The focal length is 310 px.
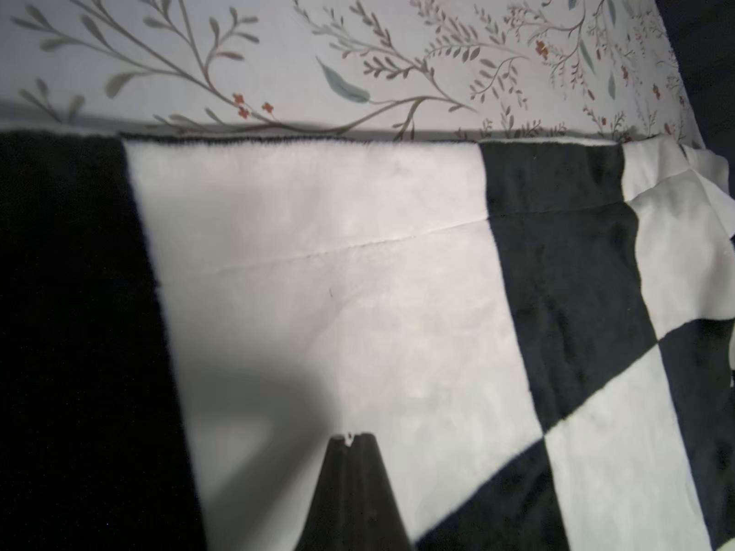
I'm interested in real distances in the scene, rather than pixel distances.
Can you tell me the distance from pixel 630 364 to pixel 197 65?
0.267 metres

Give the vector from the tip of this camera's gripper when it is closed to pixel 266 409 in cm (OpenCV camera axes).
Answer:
(-2.5, -1.0, 0.0)

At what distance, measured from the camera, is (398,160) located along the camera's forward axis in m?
0.130

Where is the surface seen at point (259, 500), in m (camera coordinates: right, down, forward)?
(-0.033, 0.063, 0.091)

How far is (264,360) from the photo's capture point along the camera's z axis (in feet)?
0.316

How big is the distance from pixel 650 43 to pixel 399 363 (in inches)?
18.21

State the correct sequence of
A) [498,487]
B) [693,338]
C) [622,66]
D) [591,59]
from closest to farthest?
1. [498,487]
2. [693,338]
3. [591,59]
4. [622,66]

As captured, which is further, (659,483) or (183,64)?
(659,483)

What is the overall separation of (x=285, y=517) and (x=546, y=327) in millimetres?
139

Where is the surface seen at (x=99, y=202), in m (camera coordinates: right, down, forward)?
(-0.075, -0.019, 0.082)

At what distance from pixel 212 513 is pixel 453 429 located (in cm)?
8.7

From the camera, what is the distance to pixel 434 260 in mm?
130

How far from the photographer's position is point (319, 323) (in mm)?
105

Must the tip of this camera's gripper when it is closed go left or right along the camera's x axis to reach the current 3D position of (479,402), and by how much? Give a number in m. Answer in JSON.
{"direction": "right", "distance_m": 0.052}

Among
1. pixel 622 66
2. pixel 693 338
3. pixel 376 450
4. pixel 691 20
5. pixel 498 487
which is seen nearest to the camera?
pixel 376 450

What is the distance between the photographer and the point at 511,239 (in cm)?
15.6

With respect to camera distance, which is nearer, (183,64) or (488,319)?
(183,64)

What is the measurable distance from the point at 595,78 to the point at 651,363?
216 millimetres

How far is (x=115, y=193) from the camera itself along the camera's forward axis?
0.084 metres

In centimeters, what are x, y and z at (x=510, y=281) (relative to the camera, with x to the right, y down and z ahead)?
(6.7, 0.3, 15.1)

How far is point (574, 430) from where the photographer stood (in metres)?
0.162

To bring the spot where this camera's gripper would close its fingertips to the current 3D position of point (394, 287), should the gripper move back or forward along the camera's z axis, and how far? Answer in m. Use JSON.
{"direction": "forward", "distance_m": 0.025}

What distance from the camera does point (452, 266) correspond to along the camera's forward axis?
0.134m

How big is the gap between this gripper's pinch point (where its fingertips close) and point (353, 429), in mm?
12

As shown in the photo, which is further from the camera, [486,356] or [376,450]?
[486,356]

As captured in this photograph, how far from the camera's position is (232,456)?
0.292 feet

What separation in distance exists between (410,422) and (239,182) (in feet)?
0.330
